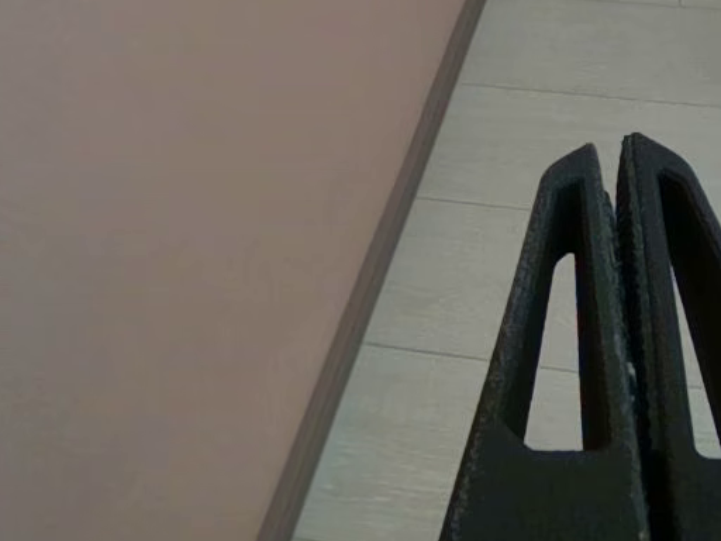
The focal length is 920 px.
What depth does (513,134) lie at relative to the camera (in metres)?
1.074

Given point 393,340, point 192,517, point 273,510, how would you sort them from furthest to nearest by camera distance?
point 393,340 → point 273,510 → point 192,517

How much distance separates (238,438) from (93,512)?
0.565ft

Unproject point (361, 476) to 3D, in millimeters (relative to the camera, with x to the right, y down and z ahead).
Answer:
(5, 178, 828)

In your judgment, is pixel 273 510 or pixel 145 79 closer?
pixel 145 79

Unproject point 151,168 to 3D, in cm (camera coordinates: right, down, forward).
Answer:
(-11.3, -5.8, 54.4)

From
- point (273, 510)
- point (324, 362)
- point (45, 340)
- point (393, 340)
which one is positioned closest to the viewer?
point (45, 340)

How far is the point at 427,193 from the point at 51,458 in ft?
2.012

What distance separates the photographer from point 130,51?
0.508 meters

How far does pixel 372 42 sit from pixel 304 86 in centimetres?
16.2

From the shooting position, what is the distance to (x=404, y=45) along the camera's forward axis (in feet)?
3.126

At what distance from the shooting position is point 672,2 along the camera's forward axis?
1.187 meters

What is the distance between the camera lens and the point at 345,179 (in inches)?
33.11

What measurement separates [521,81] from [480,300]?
346 millimetres

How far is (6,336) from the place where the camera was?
1.480 ft

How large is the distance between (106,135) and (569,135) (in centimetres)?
67.2

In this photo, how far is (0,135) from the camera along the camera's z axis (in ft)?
1.402

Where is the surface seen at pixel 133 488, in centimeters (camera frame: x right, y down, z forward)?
(-12.6, 12.4, 57.4)

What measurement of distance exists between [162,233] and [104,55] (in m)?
0.116

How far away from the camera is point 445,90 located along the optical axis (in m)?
1.106

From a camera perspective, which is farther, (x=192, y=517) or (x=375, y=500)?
(x=375, y=500)

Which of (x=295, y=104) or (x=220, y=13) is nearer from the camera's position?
(x=220, y=13)

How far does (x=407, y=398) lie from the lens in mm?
870
